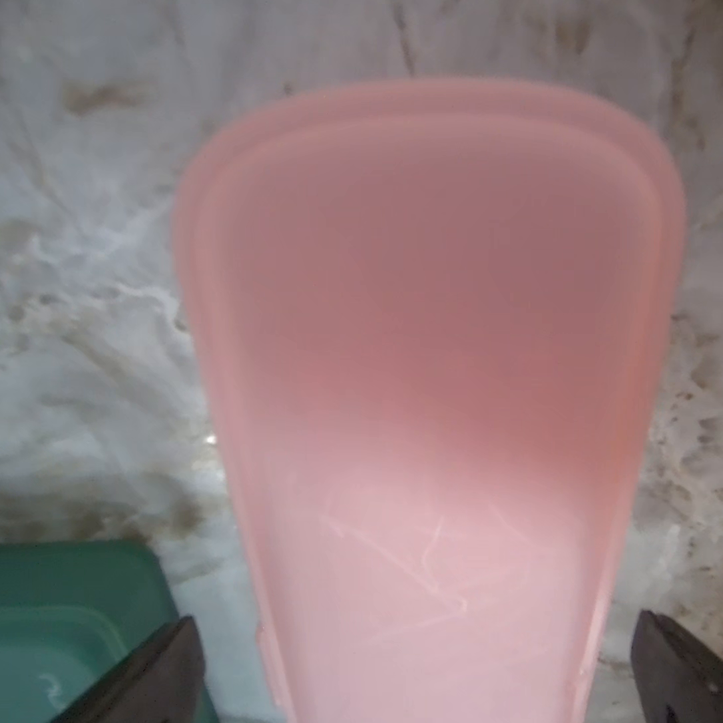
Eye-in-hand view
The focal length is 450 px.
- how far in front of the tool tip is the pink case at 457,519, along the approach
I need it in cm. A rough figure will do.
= 2
